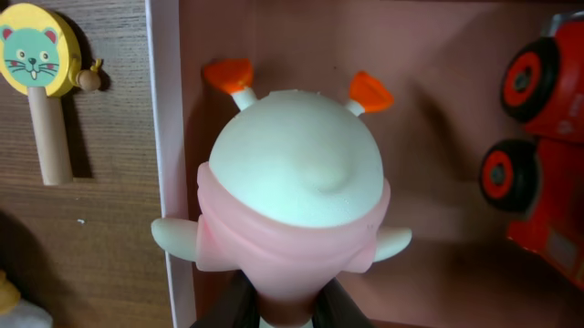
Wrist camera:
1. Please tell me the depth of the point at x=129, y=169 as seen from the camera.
188 millimetres
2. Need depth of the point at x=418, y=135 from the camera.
156 millimetres
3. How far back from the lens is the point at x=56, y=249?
215 millimetres
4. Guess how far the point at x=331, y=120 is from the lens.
68 millimetres
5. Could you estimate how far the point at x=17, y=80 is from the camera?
170 millimetres
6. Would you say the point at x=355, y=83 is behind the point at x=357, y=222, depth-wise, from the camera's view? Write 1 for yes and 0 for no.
1
